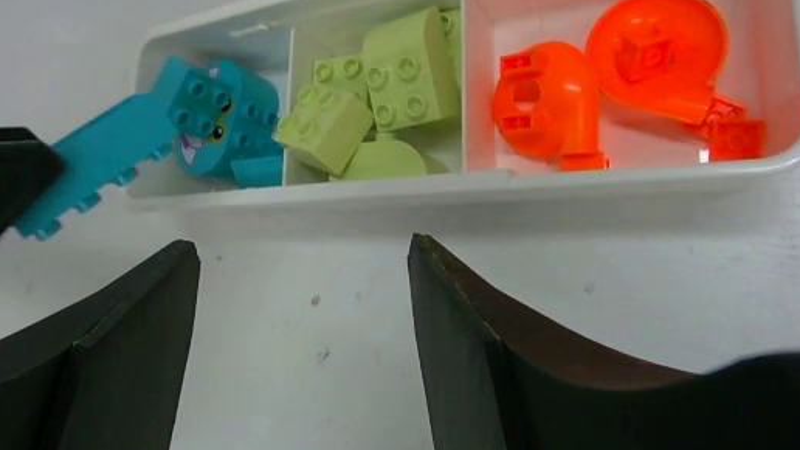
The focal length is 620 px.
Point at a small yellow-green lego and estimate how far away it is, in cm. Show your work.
Position in the image: (329, 121)
Opposite edges: (302, 161), (346, 91)
Apparent size = sqrt((346 - 302)^2 + (161 - 91)^2) = 83 px
Actual size ≈ 3.5 cm
Depth = focal length * actual size / apparent size = 620 * 3.5 / 83 = 26.1 cm
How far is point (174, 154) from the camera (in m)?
0.336
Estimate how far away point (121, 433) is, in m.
0.094
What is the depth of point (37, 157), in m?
0.193
